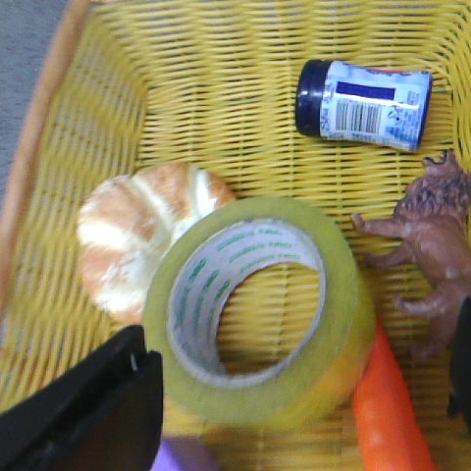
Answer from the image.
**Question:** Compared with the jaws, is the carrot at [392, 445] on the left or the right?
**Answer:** My answer: right.

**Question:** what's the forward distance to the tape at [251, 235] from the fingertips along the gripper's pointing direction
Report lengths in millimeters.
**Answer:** 145 millimeters or so.

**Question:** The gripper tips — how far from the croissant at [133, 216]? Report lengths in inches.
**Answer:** Approximately 7 inches.

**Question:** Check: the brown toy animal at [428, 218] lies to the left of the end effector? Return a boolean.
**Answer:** False

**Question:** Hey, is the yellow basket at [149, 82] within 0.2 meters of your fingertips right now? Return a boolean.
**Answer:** False

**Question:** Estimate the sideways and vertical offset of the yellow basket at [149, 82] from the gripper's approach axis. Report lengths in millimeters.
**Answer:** Shift 109 millimeters left and 43 millimeters up.

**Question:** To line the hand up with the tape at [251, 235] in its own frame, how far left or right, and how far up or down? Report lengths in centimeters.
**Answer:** You'd move 3 centimeters left and 3 centimeters down.

